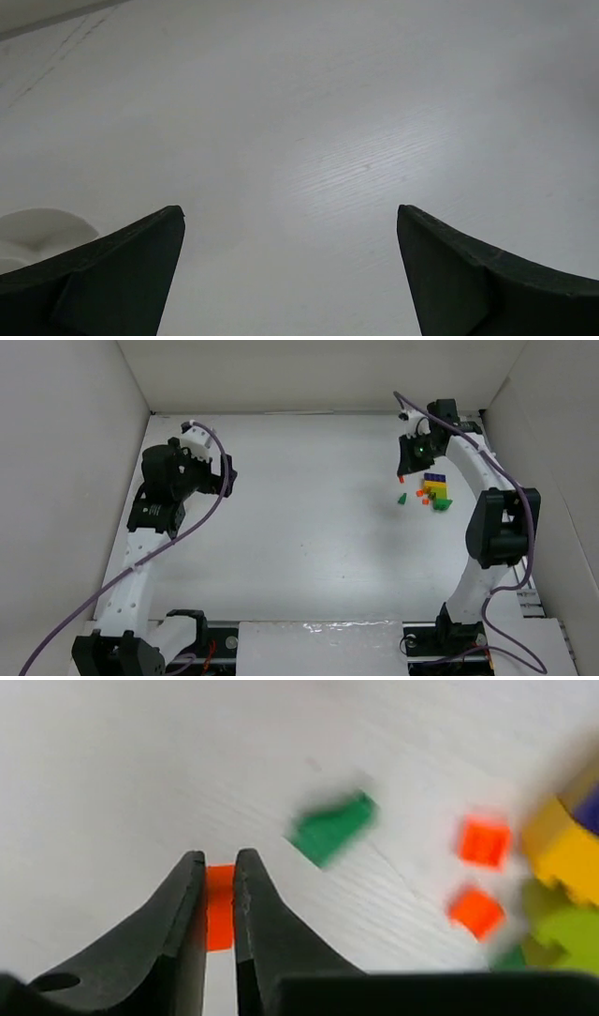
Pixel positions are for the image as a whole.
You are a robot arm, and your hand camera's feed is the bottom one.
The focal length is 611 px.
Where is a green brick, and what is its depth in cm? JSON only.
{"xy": [333, 828], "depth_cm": 23.7}
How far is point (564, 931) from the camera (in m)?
0.214
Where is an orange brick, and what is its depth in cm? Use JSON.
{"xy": [219, 910], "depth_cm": 14.6}
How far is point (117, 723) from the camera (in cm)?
25.9
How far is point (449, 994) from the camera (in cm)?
3.3
